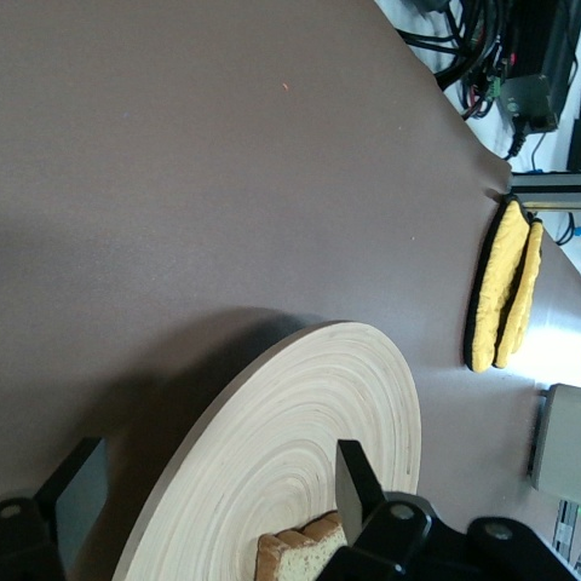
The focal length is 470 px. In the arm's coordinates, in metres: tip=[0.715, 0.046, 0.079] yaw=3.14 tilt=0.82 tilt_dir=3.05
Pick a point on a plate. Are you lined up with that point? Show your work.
Plate: at (306, 413)
Where the gripper would land if lowered straight down: (98, 411)
Offset right in the picture: about 0.138 m
Offset up in the picture: about -0.039 m
Picture right, in the arm's axes = (cos(yaw), sin(yaw)) = (cos(3.14), sin(3.14)) = (-1.000, 0.002)
Picture up, in the arm's axes = (-sin(yaw), cos(yaw)) = (-0.002, -1.000)
Move = offset right * picture right + offset up * picture up = 0.138 * (-1.000, 0.002) + (-0.039) * (-0.002, -1.000) = (-0.138, 0.039) m
Target = tip + move = (0.715, 0.046) + (-0.138, 0.039) = (0.577, 0.085) m
Distance to move = sqrt((-0.138)^2 + 0.039^2) = 0.143 m
Lined up (within 0.02 m)? 0.143 >= 0.02, so no
